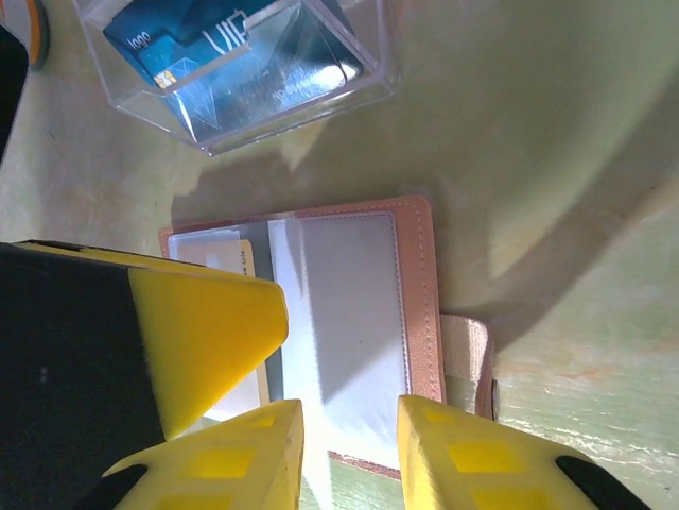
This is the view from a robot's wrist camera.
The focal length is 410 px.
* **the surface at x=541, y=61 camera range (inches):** 4.6
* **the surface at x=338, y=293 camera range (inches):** 6.1
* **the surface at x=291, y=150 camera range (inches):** 6.8
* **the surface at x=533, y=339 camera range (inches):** 5.0
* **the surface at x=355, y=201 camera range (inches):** 6.2
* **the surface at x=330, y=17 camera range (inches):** 4.5
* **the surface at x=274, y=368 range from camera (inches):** 7.1
